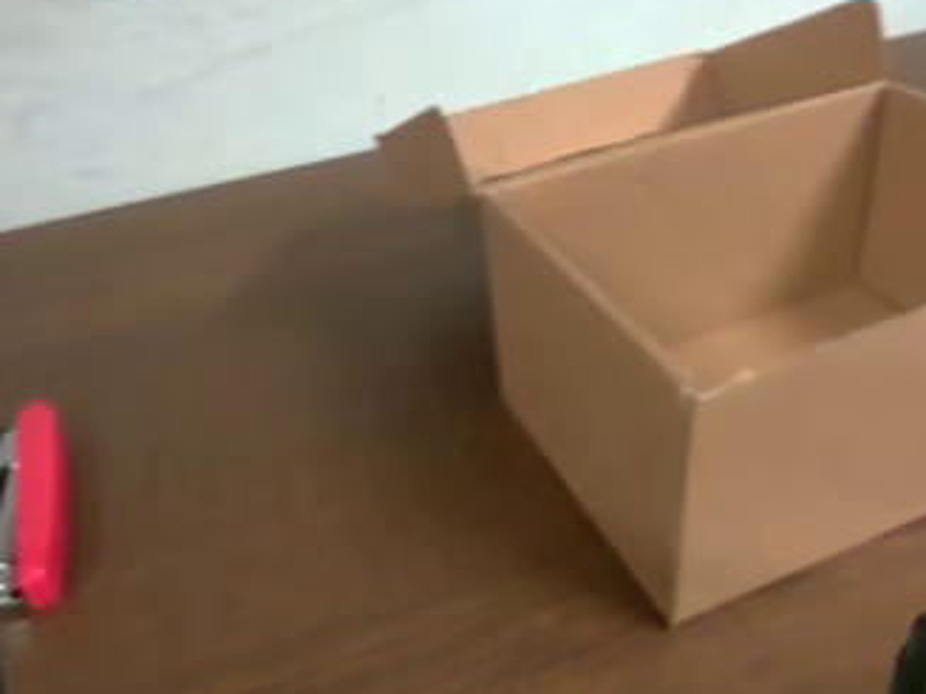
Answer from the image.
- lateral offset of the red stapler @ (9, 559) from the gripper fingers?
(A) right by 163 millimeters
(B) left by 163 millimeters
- B
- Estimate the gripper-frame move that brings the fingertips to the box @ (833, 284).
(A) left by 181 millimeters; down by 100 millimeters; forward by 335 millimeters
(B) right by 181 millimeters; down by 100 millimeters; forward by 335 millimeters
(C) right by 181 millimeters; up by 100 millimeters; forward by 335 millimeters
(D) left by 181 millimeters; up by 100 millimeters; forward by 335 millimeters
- B
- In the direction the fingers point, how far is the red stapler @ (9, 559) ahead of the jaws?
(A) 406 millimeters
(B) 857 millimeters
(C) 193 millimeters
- C
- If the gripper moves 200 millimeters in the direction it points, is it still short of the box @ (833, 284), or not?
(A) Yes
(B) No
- A
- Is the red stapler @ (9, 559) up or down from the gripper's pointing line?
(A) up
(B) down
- B
